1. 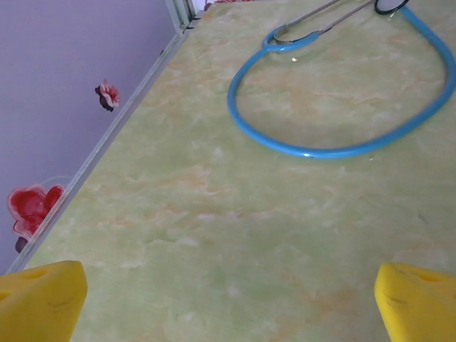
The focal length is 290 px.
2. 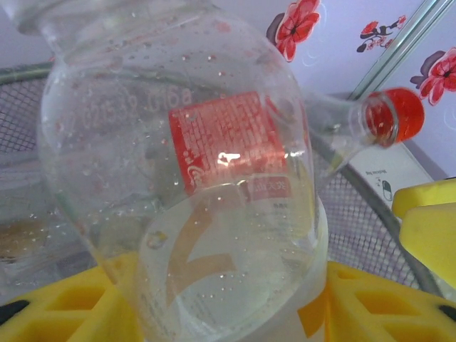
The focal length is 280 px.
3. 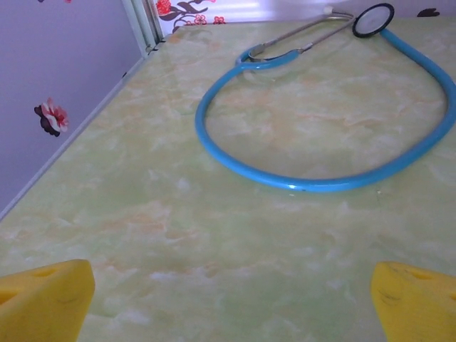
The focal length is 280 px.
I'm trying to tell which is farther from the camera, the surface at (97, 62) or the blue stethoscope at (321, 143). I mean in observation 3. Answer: The surface at (97, 62).
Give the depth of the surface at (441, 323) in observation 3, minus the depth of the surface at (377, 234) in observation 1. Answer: -0.146 m.
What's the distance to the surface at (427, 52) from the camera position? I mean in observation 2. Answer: About 0.531 m.
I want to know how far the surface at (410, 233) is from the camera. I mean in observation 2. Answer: About 0.103 m.
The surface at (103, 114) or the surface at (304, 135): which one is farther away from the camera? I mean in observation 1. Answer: The surface at (103, 114).
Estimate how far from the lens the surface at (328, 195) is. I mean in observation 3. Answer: About 0.190 m.
